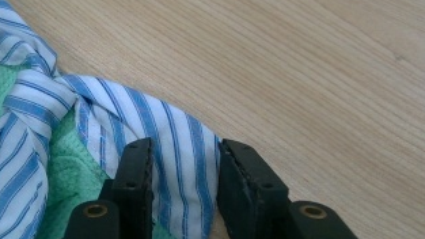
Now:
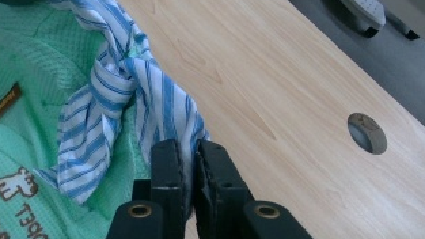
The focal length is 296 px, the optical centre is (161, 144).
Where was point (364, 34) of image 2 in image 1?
out of view
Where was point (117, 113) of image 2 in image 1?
moved
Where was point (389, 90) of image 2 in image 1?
out of view
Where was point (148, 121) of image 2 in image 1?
moved
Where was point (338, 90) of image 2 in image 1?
out of view
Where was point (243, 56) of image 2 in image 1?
out of view
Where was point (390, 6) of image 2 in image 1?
out of view
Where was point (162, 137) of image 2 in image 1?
moved
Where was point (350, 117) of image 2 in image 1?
out of view
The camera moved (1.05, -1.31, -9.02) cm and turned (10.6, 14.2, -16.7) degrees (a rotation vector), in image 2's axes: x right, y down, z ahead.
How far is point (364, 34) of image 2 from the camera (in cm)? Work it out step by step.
Same point in image 1: out of view, so can't triangulate
Depth ≈ 140.1 cm
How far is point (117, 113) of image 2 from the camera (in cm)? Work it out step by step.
Same point in image 1: it moved, so can't triangulate
Depth ≈ 10.8 cm
